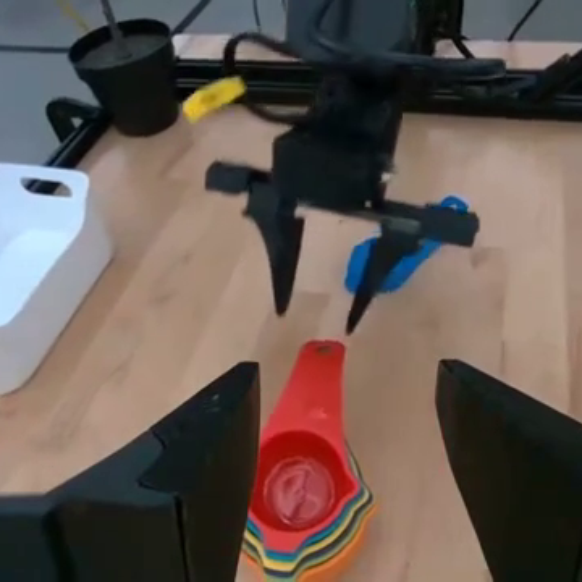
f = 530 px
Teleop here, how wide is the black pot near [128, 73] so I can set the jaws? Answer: About 0.096 meters across.
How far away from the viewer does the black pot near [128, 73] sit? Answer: 0.573 meters.
